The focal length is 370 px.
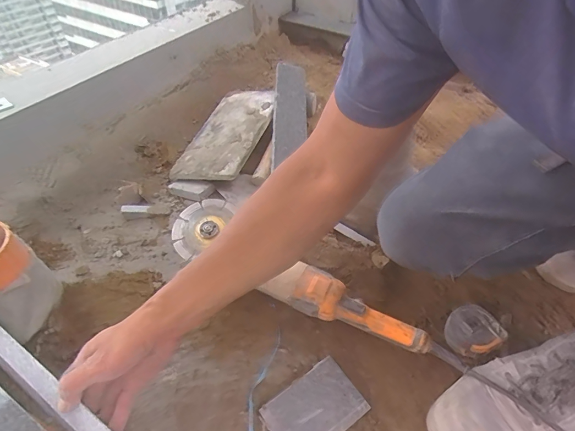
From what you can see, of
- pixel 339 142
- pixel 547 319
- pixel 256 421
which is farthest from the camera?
pixel 547 319

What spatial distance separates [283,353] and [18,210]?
563 mm

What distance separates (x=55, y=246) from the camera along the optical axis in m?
0.673

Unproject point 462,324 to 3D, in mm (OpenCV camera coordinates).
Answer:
(254, 159, 539)

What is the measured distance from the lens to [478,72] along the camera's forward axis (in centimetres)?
23.3

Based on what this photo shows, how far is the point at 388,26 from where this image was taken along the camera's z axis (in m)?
0.260

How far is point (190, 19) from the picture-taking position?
994mm

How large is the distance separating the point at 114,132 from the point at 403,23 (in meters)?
0.777

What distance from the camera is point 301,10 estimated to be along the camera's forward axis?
1247mm

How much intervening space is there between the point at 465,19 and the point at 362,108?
0.322 feet

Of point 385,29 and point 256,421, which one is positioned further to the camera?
point 256,421

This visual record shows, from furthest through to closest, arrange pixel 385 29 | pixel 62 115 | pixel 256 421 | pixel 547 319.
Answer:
pixel 62 115 > pixel 547 319 > pixel 256 421 > pixel 385 29

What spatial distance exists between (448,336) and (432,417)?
0.135 meters

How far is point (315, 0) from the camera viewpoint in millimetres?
1208

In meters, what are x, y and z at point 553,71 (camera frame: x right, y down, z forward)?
(0.147, -0.079, 0.205)

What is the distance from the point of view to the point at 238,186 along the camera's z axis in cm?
76.1

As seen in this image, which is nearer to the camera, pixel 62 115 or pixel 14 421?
pixel 14 421

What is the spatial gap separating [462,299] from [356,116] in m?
0.425

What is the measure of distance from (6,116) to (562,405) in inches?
36.67

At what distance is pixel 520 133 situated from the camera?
16.97 inches

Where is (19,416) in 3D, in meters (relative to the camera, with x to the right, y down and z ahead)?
(-0.275, 0.206, 0.381)

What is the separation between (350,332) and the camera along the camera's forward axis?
553mm

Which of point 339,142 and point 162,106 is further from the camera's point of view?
point 162,106
